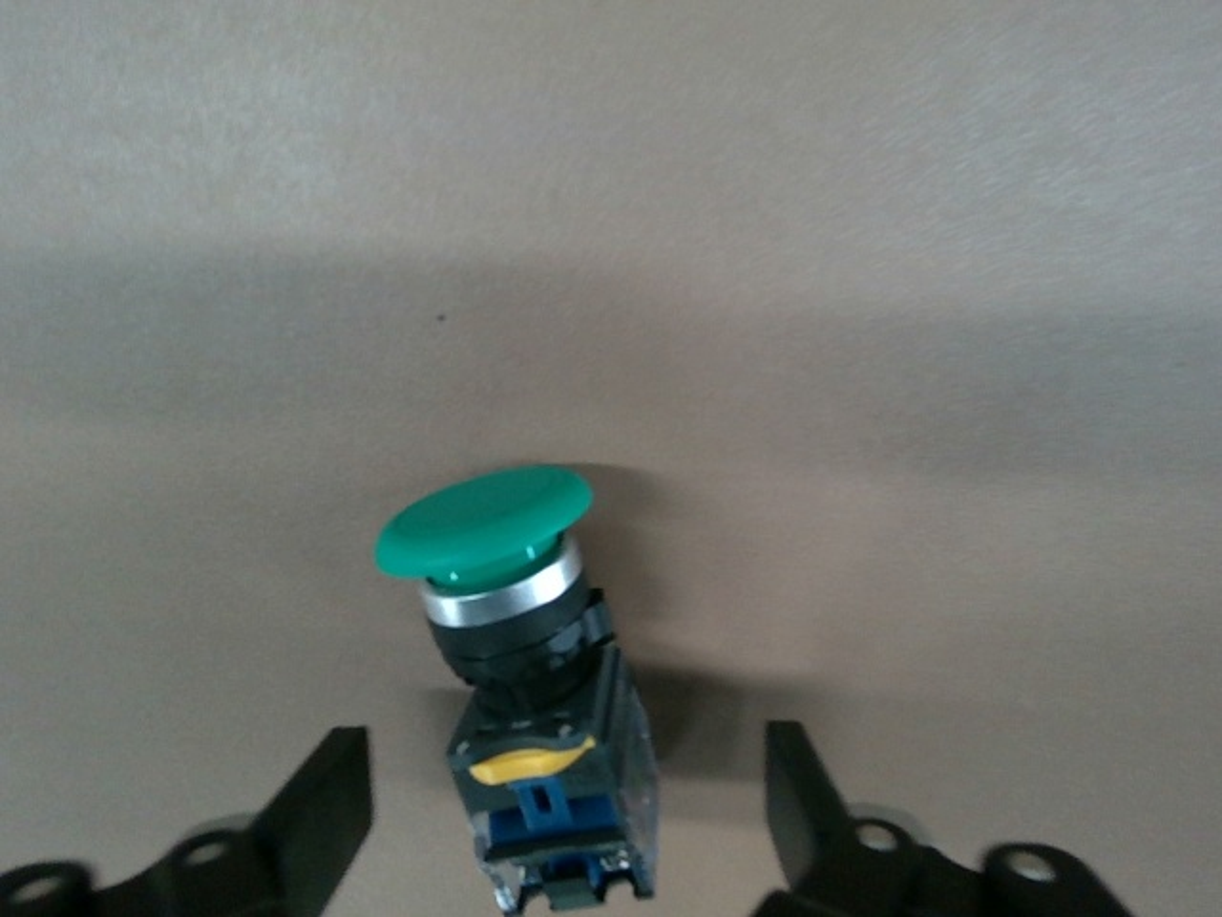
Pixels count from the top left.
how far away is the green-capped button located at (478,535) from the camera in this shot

About 4.9 in

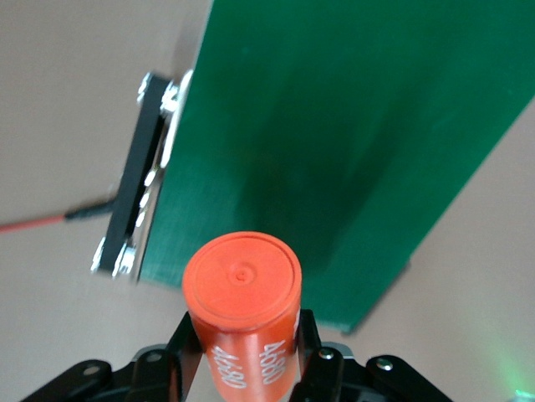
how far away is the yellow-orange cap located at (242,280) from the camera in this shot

About 4.7 in

